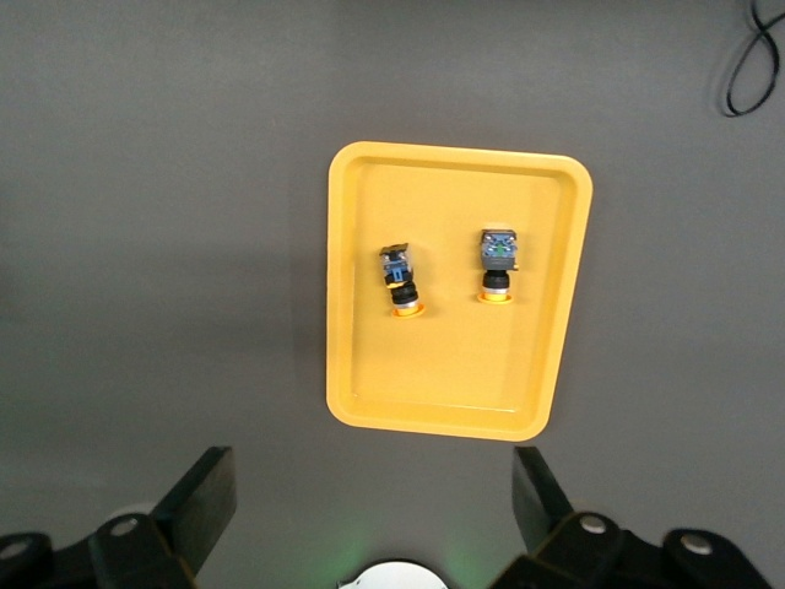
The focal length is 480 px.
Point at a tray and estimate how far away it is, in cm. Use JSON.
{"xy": [453, 387], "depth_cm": 58.6}
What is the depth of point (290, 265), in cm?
55.2
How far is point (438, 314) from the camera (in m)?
0.556
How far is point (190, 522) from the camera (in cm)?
12.0
